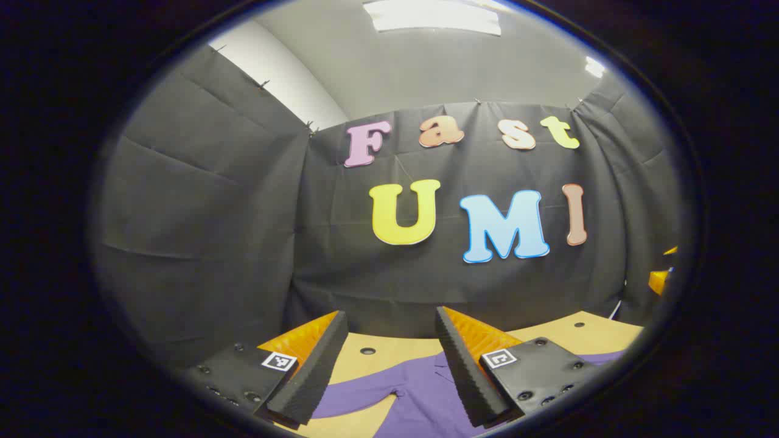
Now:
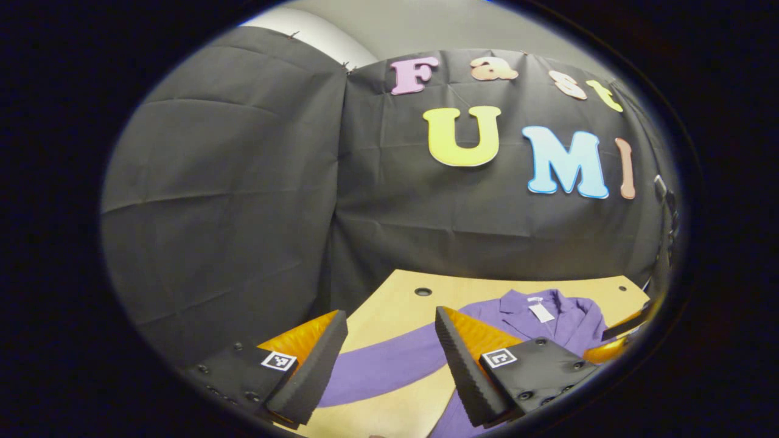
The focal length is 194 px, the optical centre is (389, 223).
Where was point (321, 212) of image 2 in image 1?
[278, 279]
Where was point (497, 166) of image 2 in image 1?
[435, 240]
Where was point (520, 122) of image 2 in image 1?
[460, 192]
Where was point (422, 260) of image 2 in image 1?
[370, 325]
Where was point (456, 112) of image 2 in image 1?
[399, 188]
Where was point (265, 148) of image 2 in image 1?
[229, 218]
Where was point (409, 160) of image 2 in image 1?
[356, 237]
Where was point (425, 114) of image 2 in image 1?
[371, 191]
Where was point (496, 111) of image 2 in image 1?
[436, 184]
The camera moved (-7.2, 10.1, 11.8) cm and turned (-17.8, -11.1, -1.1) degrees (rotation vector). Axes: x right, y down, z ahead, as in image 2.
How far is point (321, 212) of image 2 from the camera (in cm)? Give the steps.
Match in image 1: (278, 279)
Lens distortion: too large to triangulate
Depth by eye: about 99.3 cm
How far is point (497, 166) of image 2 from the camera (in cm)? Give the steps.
Match in image 1: (435, 240)
Lens distortion: too large to triangulate
Depth by eye: about 67.4 cm
